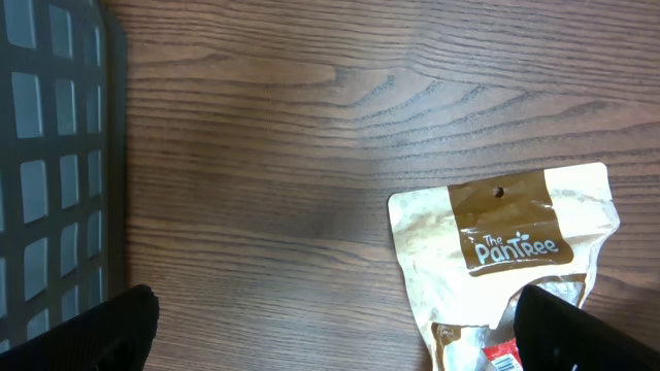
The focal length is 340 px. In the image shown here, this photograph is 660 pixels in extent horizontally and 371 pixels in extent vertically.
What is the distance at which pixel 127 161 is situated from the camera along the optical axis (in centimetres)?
24.1

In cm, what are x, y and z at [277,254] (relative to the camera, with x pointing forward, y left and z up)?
(25.3, 4.1, -5.1)

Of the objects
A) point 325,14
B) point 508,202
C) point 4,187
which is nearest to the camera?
point 4,187

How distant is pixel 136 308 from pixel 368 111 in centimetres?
18.7

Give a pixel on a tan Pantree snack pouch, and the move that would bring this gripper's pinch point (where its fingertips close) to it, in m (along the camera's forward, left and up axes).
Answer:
(506, 257), offset (0.157, -0.134, -0.020)

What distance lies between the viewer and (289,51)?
8.97 inches

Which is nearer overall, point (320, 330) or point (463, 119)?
point (463, 119)

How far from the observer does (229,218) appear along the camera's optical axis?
0.814 ft

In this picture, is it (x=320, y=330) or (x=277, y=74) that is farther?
(x=320, y=330)

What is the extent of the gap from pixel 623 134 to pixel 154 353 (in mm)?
392

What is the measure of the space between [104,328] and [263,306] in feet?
0.647

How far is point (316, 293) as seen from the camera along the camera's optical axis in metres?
0.258

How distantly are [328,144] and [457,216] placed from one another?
4.28 inches

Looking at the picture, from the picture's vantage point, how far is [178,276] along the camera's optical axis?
256 mm

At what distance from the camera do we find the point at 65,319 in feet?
0.567

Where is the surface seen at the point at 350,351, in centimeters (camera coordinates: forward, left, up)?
(26.7, -1.5, -13.3)

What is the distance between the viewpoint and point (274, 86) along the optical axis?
9.13 inches

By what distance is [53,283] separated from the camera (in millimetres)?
161
